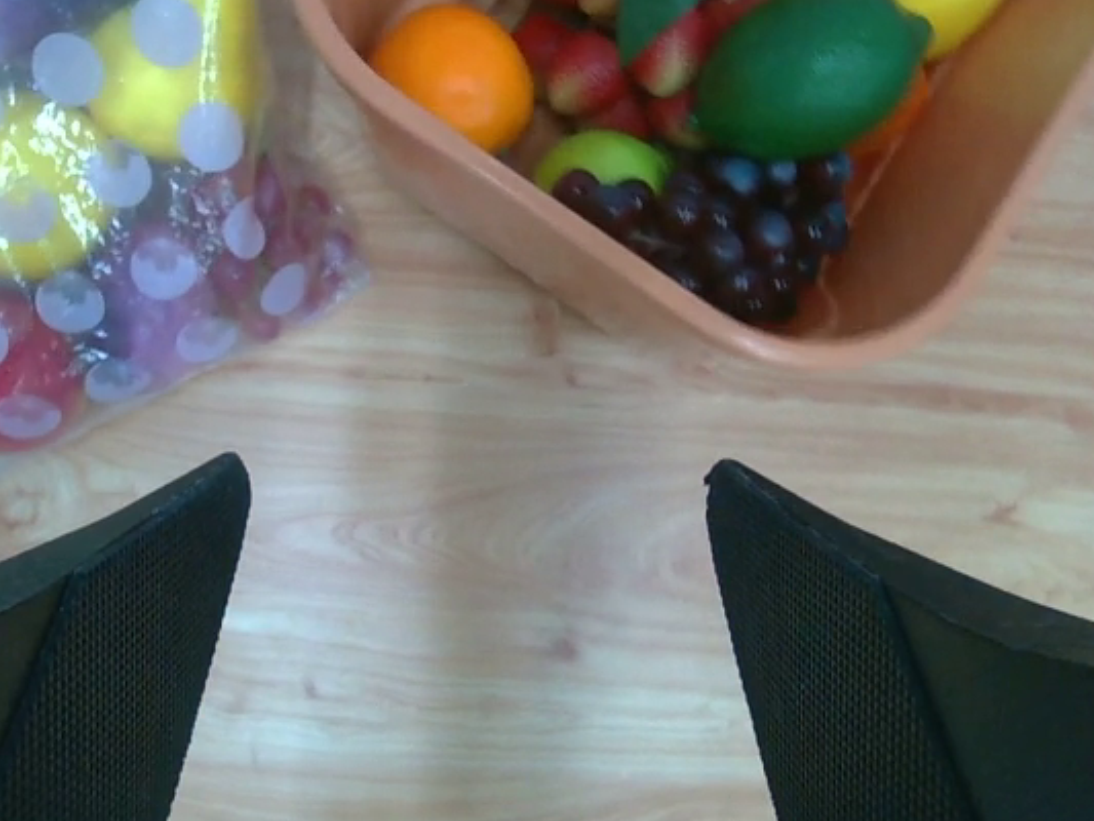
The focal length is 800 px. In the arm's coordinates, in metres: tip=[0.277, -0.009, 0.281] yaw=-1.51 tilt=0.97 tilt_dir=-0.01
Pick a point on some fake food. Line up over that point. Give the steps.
Fake food: pixel (7, 177)
Going straight down, the gripper lands at: (425, 459)
Gap right in the image ≈ -0.164 m
Gap up in the image ≈ 0.106 m
Image right, in the arm's axes = (cos(yaw), sin(yaw)) = (cos(-1.51), sin(-1.51)) = (0.061, -0.998)
Image up, in the arm's axes = (-sin(yaw), cos(yaw)) = (0.998, 0.061)
Move = gap right × image right + gap up × image up = -0.164 × (0.061, -0.998) + 0.106 × (0.998, 0.061) = (0.096, 0.170) m
Target = tip + move = (0.277, -0.009) + (0.096, 0.170) = (0.373, 0.161) m
Distance to move = √(0.096² + 0.170²) = 0.195 m
Lined up to begin with (within 0.02 m)? 0.195 ≥ 0.02, so no
